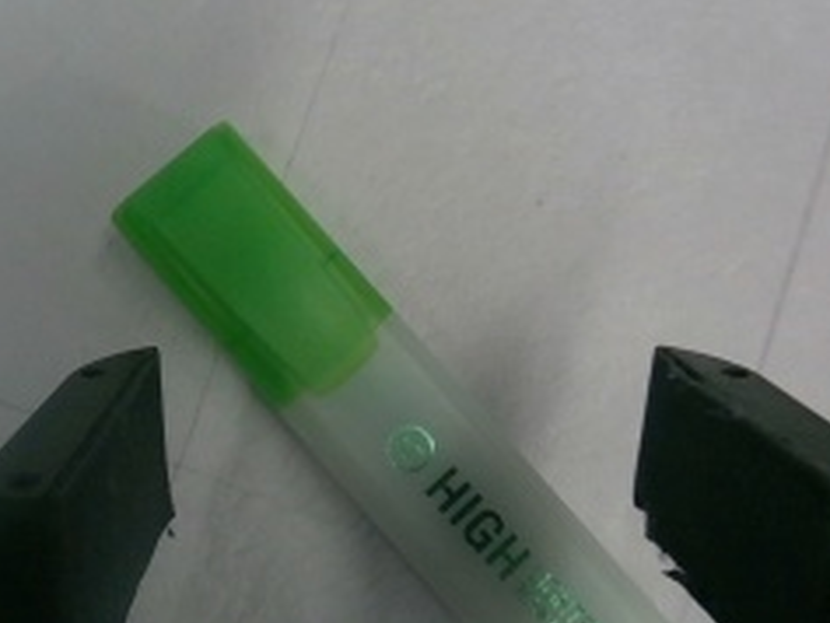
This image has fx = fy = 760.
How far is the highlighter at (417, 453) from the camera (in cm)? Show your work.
Physical size ≈ 2.3 cm
Endpoints: (358, 506), (471, 406)
Size in pixels = √((471 - 358)² + (506 - 406)²) = 151 px
Distance from the camera = focal length × physical size / size in pixels = 760 × 2.3 / 151 = 11.6 cm
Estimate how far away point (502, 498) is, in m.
0.116
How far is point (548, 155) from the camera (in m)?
0.133
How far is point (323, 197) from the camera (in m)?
0.130
